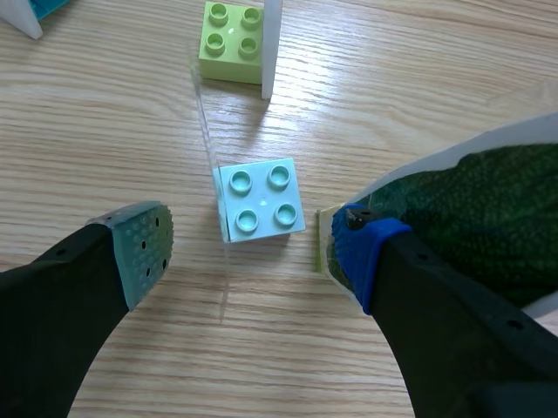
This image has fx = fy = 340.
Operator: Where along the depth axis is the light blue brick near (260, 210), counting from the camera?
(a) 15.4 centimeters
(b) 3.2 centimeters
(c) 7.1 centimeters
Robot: (a) 15.4 centimeters
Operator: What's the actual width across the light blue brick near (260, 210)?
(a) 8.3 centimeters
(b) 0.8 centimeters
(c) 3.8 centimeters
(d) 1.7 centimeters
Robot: (c) 3.8 centimeters
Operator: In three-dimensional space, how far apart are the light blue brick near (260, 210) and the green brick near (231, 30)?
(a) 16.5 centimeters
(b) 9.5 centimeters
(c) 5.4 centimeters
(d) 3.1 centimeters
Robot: (b) 9.5 centimeters
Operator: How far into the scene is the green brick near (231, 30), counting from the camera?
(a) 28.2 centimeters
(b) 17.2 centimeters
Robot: (b) 17.2 centimeters
